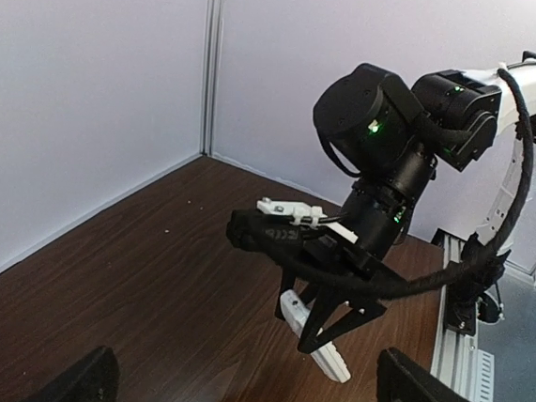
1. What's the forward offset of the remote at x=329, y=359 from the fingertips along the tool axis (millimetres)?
131 mm
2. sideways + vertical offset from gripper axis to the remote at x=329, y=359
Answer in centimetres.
8.3 cm to the right, 16.6 cm down
